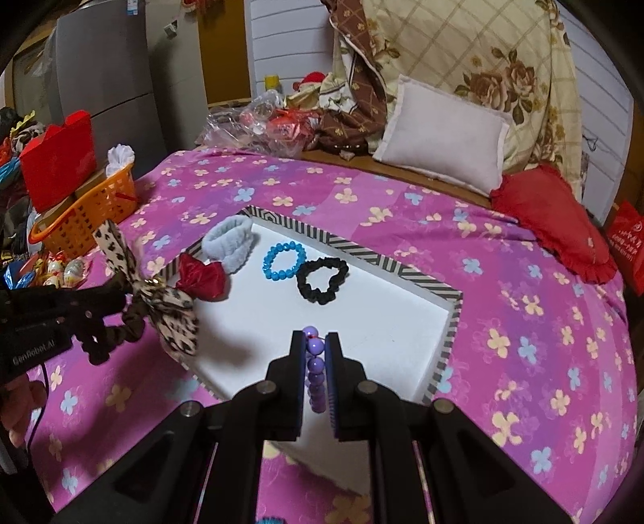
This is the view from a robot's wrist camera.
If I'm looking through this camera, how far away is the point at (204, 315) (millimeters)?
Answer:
Approximately 275 mm
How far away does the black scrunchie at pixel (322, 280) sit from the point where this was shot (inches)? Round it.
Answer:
Approximately 12 in
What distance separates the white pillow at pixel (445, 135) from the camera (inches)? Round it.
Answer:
Approximately 22 in
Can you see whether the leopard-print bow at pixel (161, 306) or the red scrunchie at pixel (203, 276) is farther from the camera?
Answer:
The red scrunchie
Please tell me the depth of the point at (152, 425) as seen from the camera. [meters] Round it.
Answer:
Approximately 0.18 m
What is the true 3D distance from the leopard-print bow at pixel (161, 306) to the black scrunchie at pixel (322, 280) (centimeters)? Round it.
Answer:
Approximately 20 cm
